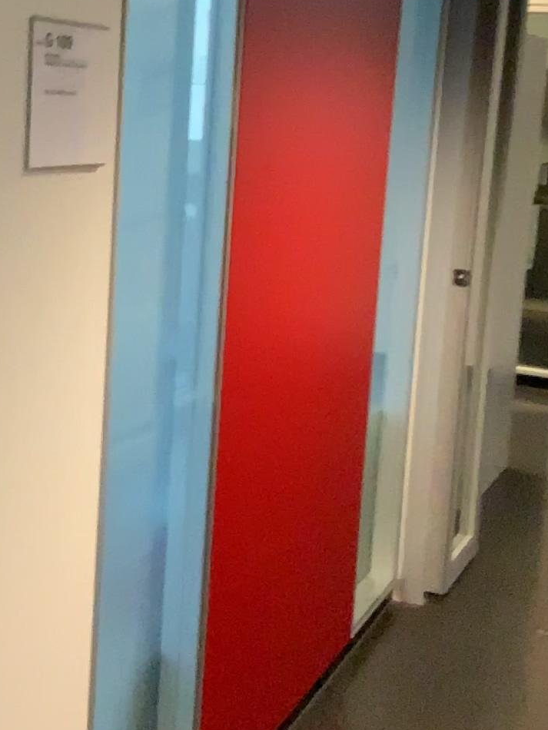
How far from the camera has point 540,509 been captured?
497 centimetres

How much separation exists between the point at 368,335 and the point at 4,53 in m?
1.88

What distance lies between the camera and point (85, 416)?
6.49 ft

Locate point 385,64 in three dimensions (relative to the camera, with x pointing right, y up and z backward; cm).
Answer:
(28, 75, -305)

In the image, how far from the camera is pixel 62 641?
6.67 feet

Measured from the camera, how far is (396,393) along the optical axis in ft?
12.4

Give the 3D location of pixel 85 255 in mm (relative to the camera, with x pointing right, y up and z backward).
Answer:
(-296, 172, -1920)

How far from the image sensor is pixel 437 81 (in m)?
3.78

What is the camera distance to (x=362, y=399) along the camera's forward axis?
3.36 metres

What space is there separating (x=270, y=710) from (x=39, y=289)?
162 cm

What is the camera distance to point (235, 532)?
2699 mm

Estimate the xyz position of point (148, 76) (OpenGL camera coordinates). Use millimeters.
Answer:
(-238, 551, -2316)

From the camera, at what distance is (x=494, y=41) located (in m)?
4.06

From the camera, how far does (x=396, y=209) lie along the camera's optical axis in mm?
3681
